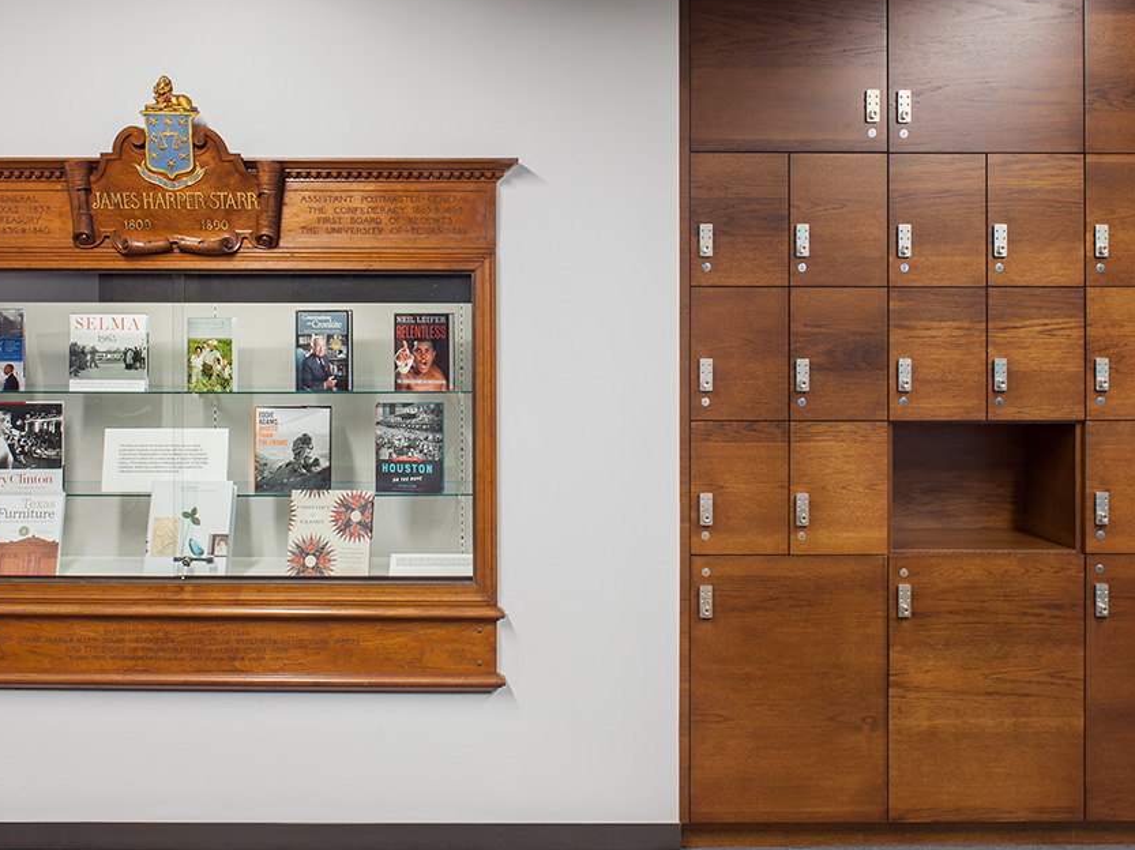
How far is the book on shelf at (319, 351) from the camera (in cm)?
364.3
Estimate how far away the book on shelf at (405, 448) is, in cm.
366.0
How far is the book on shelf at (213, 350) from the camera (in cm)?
361.1
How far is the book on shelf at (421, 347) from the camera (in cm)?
363.1
